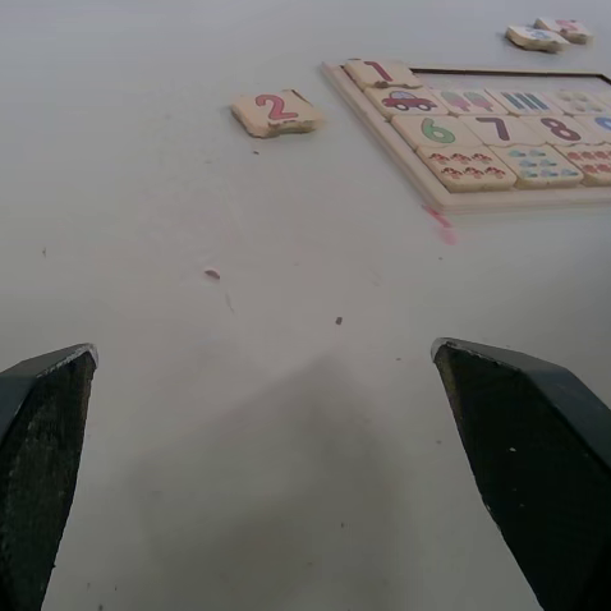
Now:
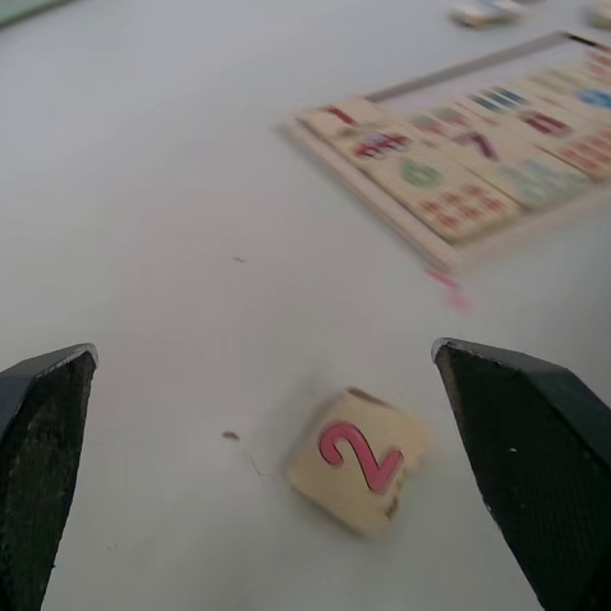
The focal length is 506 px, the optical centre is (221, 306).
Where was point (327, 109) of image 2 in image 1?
[370, 63]
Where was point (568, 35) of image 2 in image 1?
[603, 77]
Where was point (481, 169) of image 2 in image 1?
[492, 143]
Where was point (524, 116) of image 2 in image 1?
[543, 118]
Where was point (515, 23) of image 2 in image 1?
[557, 54]
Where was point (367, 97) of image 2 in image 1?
[410, 68]
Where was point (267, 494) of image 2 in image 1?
[228, 314]
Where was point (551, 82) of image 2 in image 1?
[575, 102]
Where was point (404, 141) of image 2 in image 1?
[431, 105]
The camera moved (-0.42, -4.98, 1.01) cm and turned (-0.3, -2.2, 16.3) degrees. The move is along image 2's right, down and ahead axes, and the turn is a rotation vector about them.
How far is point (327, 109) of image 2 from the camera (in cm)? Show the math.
In image 1: (370, 63)
Lens distortion: small
Corrected for the turn = (370, 63) rotated by (0.3, 2.2, -16.3) degrees = (316, 22)
Parallax in y = 22 - 109 = -87 px
Pixels from centre = 22 - 306 = -284 px
Depth = (focal length × move down - pixels from centre × move ahead) / parallax = (506 × (-4.98) - (-284) × 1.01) / (-87) = (-2519.88 - (-286.84)) / (-87) = -2233.04 / (-87) = 25.7 cm
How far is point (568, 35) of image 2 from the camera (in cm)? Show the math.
In image 1: (603, 77)
Lens distortion: too large to triangulate
Estimated depth ≈ 29.4 cm
